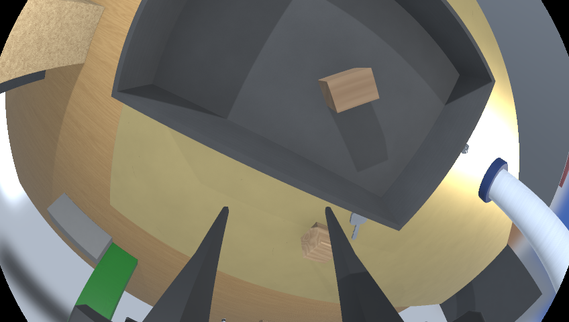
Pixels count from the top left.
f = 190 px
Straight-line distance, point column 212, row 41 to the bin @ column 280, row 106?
81 mm
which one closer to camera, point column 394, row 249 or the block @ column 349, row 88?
the block @ column 349, row 88
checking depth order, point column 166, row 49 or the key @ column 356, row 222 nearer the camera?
point column 166, row 49
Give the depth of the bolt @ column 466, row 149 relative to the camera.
161 mm
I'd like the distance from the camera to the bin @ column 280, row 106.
151 mm
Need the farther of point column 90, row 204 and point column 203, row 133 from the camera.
point column 90, row 204
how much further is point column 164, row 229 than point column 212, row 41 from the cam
96 mm
